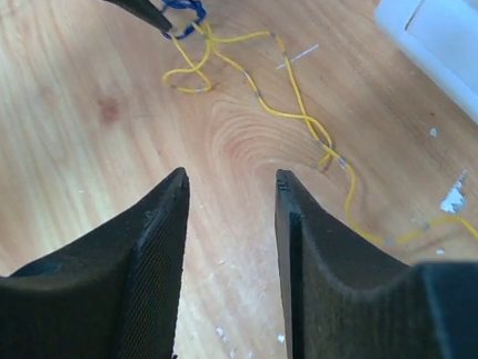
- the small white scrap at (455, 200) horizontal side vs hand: Right.
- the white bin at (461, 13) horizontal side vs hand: Right.
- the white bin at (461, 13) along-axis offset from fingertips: 5 centimetres.
